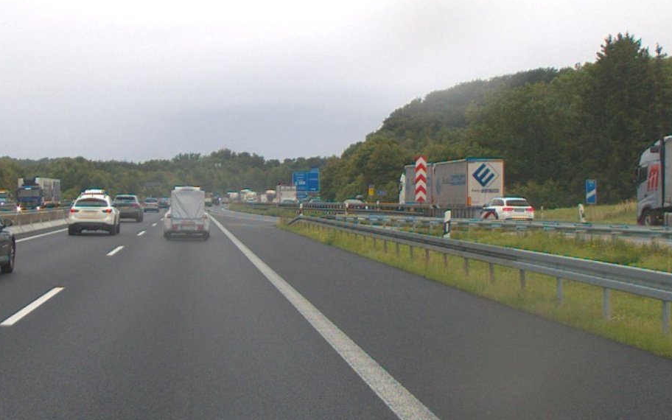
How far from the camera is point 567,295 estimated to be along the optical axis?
19.0m

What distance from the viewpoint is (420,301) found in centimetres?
1857

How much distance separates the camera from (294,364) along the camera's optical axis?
11161 mm

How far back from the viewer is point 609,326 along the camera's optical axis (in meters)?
14.8

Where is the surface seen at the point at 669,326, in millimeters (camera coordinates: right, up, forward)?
(3818, -1281, 14250)

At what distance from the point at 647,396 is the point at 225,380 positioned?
3423 millimetres

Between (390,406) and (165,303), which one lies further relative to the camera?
(165,303)

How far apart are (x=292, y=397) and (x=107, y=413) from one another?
5.27 feet

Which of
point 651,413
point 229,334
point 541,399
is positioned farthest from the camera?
point 229,334

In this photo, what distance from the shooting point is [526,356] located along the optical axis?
1216 centimetres

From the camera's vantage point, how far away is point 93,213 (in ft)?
156

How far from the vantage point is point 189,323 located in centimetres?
1457

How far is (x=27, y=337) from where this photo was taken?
12.7 m

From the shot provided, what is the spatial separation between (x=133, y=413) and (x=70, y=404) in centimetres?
55

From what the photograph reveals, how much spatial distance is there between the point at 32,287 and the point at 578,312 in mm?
8959

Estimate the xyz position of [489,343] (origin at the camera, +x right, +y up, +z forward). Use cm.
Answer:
(164, -138, 1313)

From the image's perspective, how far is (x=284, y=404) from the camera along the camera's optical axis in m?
9.11

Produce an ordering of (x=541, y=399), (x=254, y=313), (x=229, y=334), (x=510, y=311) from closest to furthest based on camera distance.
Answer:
1. (x=541, y=399)
2. (x=229, y=334)
3. (x=254, y=313)
4. (x=510, y=311)

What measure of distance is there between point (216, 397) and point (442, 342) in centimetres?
462

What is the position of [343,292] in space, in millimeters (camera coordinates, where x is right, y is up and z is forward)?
(124, -1306, 20041)

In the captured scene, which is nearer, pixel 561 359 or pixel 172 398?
pixel 172 398

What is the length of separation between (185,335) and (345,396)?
4.33 metres

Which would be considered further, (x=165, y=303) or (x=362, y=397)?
(x=165, y=303)
